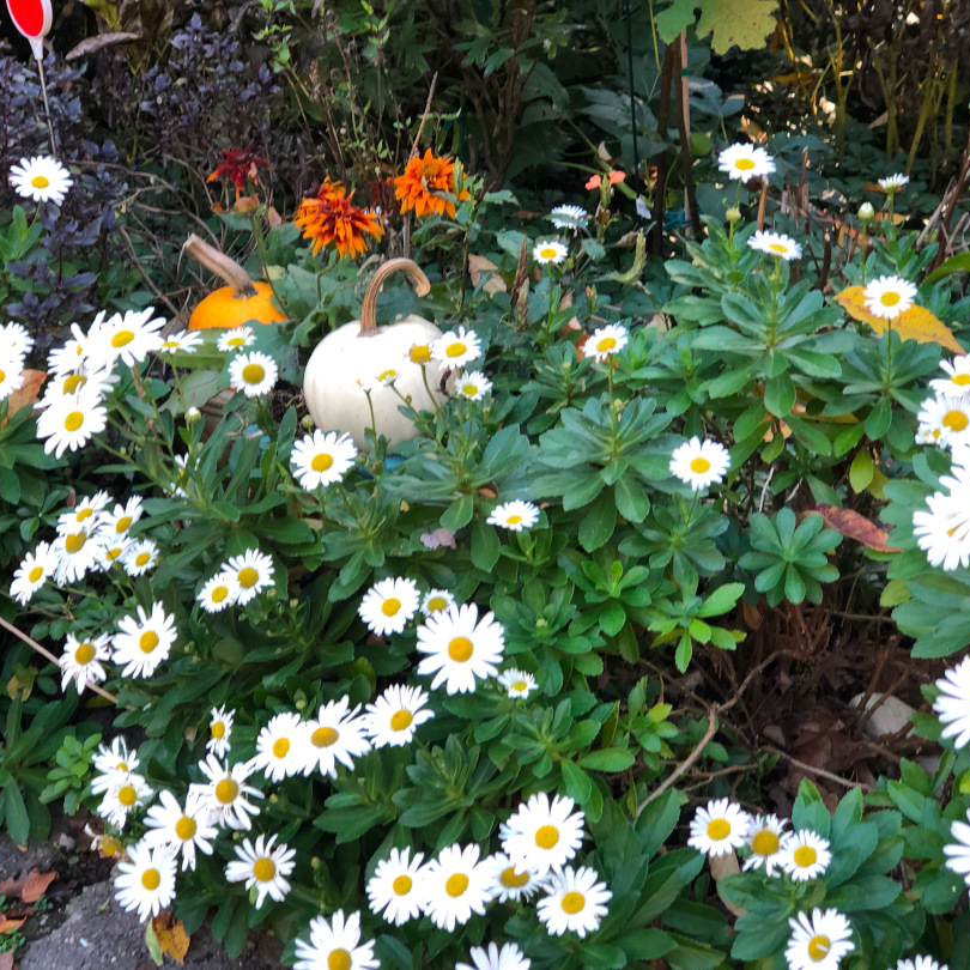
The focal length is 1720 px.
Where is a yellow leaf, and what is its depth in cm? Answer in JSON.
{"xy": [901, 323], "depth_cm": 136.1}
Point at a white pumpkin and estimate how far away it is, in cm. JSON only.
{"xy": [374, 361], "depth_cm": 142.8}
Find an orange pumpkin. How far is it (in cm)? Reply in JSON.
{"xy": [230, 295], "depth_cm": 166.6}
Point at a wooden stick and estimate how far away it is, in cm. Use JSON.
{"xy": [38, 648], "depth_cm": 144.2}
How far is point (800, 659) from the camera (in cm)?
139.0
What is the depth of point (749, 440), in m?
1.336
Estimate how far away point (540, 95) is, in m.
2.045
